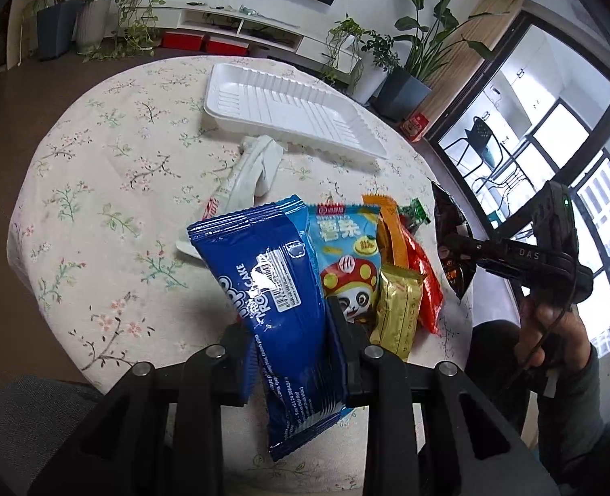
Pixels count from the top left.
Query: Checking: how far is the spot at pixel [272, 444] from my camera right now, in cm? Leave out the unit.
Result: 9.4
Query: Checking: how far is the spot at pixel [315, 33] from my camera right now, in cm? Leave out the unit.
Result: 153.6
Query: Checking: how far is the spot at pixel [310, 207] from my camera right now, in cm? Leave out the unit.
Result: 16.2
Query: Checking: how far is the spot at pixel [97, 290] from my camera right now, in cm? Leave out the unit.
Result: 11.6
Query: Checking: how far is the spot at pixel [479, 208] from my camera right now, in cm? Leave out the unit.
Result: 215.3
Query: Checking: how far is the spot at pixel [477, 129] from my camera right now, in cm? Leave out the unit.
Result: 213.5
